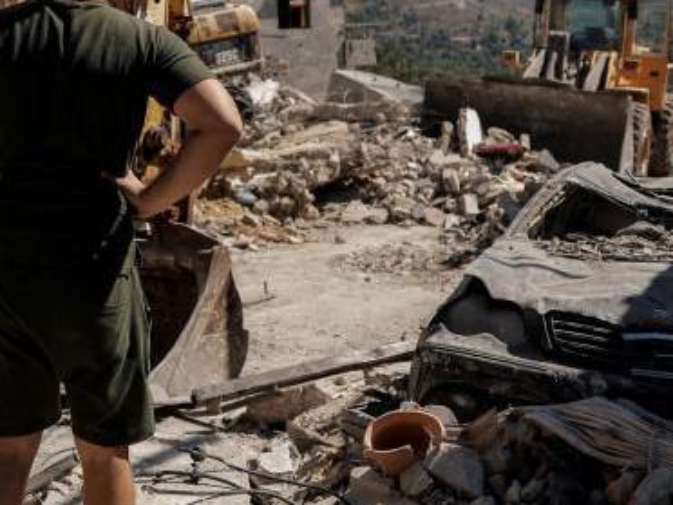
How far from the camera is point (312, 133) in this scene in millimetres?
17236

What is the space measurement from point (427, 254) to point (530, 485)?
7.81 metres

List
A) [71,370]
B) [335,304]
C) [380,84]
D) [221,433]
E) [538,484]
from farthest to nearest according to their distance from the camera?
[380,84], [335,304], [221,433], [538,484], [71,370]

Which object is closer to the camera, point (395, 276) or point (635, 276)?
point (635, 276)

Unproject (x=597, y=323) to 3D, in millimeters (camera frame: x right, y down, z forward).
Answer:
(1113, 303, 5603)

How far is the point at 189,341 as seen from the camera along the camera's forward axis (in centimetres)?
668

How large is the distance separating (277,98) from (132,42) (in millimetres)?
17853

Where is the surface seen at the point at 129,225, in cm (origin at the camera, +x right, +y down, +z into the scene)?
(-53, -7, 323)

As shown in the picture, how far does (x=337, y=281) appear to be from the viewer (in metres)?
11.5

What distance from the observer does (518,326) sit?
5.71m

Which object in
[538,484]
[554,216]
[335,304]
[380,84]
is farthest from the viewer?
[380,84]

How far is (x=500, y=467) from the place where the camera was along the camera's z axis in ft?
16.2

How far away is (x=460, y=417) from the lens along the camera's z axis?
553cm

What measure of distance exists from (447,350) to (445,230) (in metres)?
8.31

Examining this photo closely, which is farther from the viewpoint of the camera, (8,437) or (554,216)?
(554,216)

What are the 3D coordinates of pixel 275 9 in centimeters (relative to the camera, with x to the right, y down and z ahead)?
(-168, -669, 3495)

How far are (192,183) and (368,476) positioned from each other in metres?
2.28

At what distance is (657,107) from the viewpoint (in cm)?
1824

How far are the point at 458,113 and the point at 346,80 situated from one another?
471cm

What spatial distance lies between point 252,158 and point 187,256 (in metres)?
8.15

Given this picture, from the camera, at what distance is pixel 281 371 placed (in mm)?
6574

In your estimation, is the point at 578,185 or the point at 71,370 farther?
the point at 578,185

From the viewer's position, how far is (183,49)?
312 centimetres
